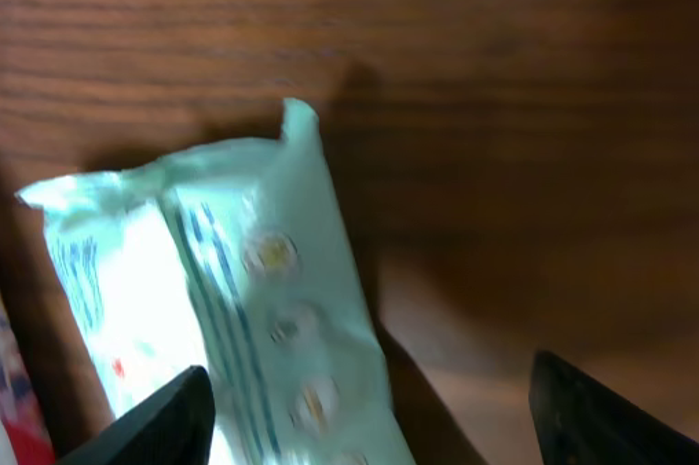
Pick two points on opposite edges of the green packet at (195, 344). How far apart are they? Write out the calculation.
Actual size ~ 7.2 cm
Edges: (100, 376), (359, 290)
Apparent size = sqrt((359 - 100)**2 + (376 - 290)**2) = 273 px
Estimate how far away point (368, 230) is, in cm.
11.9
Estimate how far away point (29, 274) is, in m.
0.135
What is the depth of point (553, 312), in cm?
11.5
